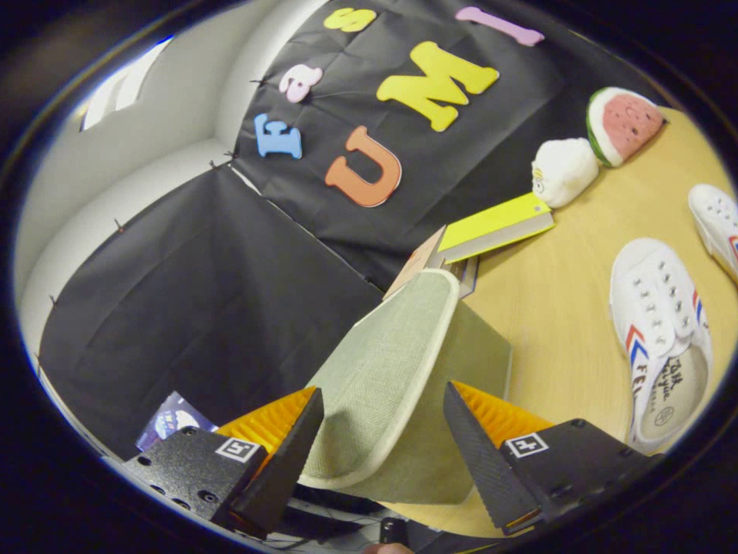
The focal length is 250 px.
Operator: What's the spatial distance between the storage box near 480,346 and the desk near 561,308?
Robot: Approx. 14.6 centimeters.
Operator: I'm wondering how far the surface at 432,186 is from the surface at 272,115.
Robot: Approx. 94.1 centimeters.
Operator: Along the viewing direction, how far away is the desk near 561,308?
Robot: Approx. 24.5 centimeters.
Operator: The surface at 253,132 — depth?
Robot: Approx. 105.5 centimeters.
Operator: Does the surface at 374,238 or the storage box near 480,346 sit farther from the camera?
Robot: The surface at 374,238.
